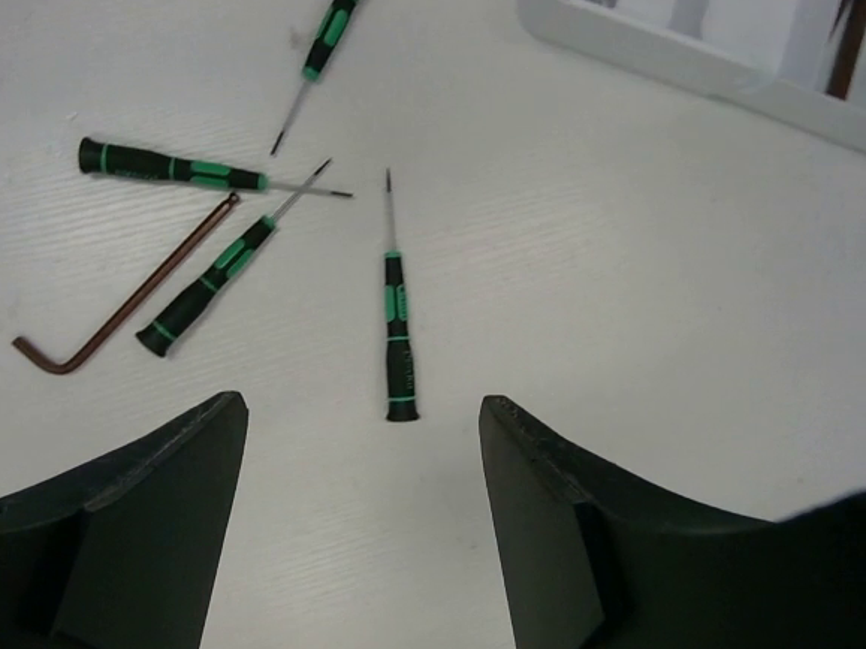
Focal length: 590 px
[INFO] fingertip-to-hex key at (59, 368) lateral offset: Left: 0.175m.
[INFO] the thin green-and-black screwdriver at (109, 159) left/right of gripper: Left.
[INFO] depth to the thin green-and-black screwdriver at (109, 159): 0.306m.
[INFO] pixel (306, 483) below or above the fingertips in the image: Below.
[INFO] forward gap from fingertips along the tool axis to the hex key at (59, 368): 0.108m.
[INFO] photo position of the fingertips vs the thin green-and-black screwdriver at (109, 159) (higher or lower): Lower.
